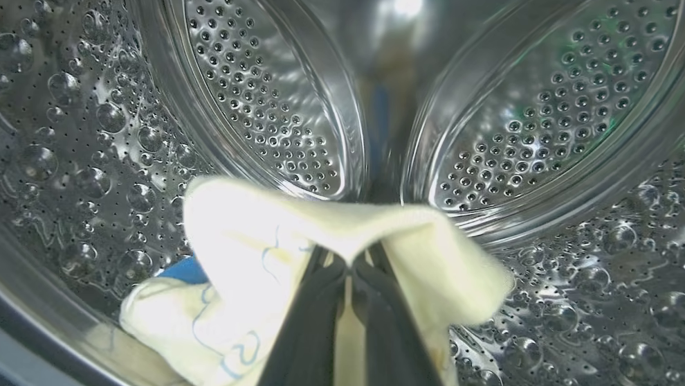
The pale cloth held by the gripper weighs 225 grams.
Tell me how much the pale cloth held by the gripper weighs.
225 grams
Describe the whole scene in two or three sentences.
A dark two-fingered gripper is holding a pale cream cloth with some blue line markings inside a shiny metal drum, like that of a washing machine. The drum's walls are covered in small holes and round bumps, and two raised, rounded panels with holes stand out at the top. A bit of something blue shows at the left of the cloth.
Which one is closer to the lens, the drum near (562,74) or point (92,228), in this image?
point (92,228)
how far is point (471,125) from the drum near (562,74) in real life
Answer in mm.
91
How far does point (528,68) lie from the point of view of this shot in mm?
300
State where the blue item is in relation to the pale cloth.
The blue item is next to the pale cloth, at its left side and partly covered by it.
